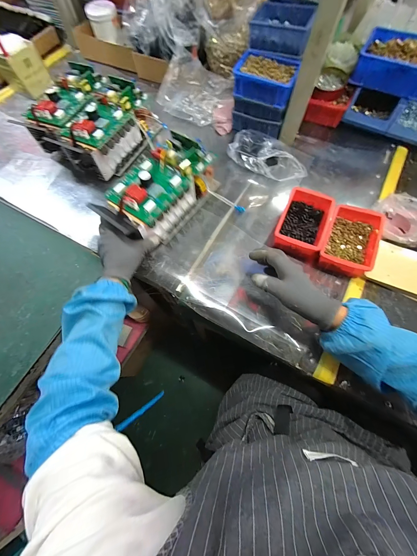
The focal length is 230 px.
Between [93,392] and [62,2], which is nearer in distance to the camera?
[93,392]

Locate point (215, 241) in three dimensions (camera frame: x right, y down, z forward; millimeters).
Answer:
(17, -85, 525)

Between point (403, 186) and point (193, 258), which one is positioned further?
point (403, 186)

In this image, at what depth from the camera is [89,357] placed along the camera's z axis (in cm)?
33.8

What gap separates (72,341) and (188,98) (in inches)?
28.56

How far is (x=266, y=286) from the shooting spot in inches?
14.68

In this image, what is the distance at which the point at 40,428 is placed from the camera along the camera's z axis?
27.0cm

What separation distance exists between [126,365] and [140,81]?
111.7 centimetres

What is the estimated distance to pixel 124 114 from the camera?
1.849 feet

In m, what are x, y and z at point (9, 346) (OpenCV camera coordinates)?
(-0.395, 0.135, 0.448)

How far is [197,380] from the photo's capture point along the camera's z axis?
3.526 ft

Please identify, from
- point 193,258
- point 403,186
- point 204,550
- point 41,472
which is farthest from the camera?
point 403,186

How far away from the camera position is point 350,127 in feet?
2.17

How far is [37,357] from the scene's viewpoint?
0.44 meters

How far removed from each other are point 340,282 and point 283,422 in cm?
30.3

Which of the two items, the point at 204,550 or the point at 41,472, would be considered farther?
the point at 41,472

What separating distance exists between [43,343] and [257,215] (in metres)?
0.54

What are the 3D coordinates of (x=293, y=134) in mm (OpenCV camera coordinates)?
(240, -404, 635)

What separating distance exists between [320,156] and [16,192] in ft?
2.74

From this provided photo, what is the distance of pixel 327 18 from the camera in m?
0.41

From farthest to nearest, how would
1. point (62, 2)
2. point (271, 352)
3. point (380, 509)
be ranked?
point (62, 2)
point (271, 352)
point (380, 509)

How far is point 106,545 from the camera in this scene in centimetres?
17.5

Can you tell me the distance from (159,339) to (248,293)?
2.543ft
